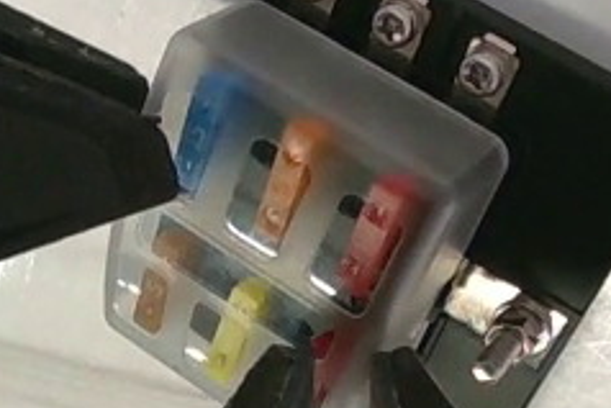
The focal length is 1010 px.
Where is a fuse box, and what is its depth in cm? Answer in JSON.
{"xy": [337, 191], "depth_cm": 14.1}
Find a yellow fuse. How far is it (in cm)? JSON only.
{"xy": [245, 301], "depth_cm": 15.6}
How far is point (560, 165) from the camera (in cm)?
14.7
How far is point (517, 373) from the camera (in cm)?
16.5
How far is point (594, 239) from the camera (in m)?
0.150
